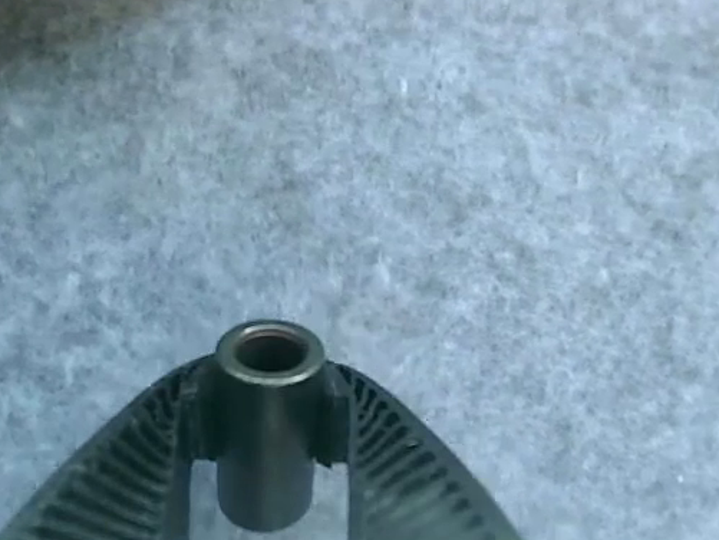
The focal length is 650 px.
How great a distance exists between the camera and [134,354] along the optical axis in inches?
5.58

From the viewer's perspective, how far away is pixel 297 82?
15.4 centimetres

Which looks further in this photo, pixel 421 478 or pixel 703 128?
pixel 703 128

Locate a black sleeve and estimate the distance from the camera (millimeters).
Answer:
(266,411), 107 millimeters

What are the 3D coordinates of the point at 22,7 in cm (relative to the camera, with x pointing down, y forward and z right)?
(-6.4, 15.7, -8.3)

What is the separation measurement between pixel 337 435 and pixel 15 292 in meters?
0.083

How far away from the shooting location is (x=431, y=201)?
0.491ft

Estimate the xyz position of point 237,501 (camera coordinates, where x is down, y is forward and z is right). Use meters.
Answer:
(0.042, 0.117, -0.022)

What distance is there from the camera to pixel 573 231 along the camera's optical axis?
0.490ft

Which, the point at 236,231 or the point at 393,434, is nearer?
the point at 393,434

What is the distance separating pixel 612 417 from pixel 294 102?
0.101 meters

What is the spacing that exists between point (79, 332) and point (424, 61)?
3.99 inches

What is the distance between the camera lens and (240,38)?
15.6cm

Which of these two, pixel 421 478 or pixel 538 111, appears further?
pixel 538 111

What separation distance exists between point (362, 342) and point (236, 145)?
2.14 inches

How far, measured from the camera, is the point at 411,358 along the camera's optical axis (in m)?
0.143

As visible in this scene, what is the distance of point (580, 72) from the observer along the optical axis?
6.18 inches

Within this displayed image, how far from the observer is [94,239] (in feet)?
0.480
